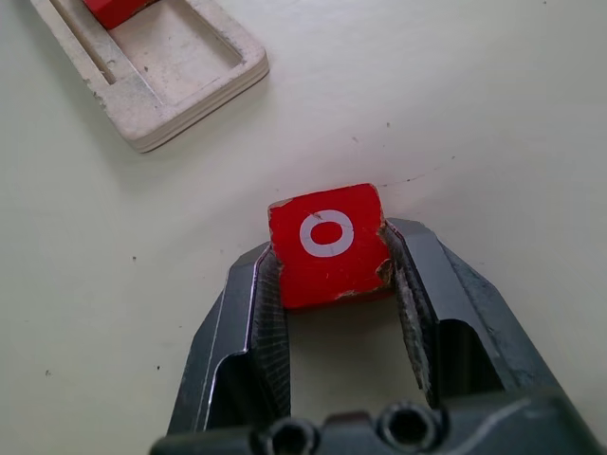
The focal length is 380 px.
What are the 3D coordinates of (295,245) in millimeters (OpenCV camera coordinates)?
(-1, 5, 99)

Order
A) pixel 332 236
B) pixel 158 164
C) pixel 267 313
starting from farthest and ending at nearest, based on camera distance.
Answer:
pixel 158 164 → pixel 332 236 → pixel 267 313

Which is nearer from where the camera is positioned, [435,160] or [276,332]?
[276,332]

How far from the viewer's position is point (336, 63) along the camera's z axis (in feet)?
0.444

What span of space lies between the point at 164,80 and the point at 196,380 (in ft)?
0.373

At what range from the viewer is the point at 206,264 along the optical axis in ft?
0.380

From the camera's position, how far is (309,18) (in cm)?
14.4

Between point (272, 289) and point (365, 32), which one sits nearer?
point (272, 289)

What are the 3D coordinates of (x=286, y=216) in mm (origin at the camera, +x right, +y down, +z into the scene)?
(-3, -3, 103)

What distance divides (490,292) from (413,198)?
0.053 meters

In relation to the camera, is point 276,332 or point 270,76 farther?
point 270,76

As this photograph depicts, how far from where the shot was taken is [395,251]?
8.5 cm

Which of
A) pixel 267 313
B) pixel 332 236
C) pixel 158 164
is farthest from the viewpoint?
pixel 158 164

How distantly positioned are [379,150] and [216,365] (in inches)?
3.39

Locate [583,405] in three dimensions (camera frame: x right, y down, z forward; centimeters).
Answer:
(7.0, 4.4, 9.1)

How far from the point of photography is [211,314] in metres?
0.072

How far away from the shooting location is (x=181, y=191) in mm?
126

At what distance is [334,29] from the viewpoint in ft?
0.463

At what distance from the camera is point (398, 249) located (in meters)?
0.082

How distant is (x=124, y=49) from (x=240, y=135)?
0.200 feet

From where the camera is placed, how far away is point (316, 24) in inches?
5.62

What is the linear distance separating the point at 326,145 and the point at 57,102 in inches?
4.24
